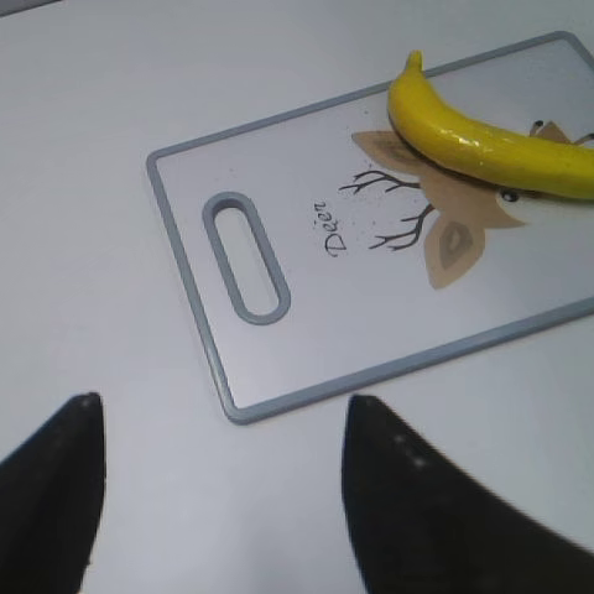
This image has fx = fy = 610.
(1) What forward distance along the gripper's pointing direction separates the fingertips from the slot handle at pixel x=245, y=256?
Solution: Close to 0.305 meters.
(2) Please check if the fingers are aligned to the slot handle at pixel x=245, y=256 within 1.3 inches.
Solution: no
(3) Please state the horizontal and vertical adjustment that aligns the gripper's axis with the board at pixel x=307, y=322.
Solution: To line the gripper up with the board at pixel x=307, y=322 in its own frame, it should move 0.060 meters to the right and 0.094 meters down.
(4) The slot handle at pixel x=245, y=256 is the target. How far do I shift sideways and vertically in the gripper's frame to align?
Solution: Shift 0.020 meters to the right and 0.063 meters down.
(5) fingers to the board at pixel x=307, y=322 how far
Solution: Around 0.285 meters to the board at pixel x=307, y=322.
